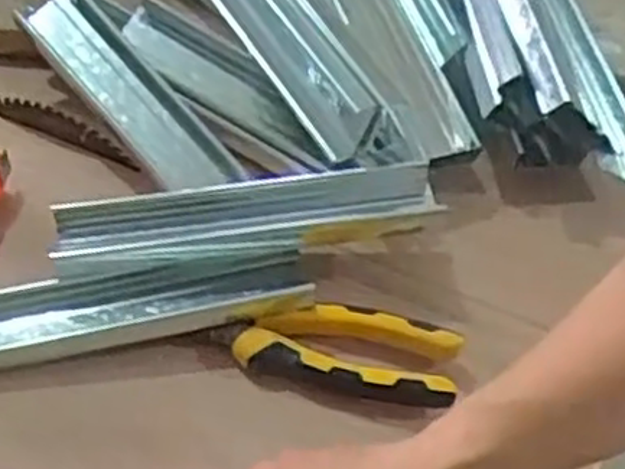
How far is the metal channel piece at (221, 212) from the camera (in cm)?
60.7
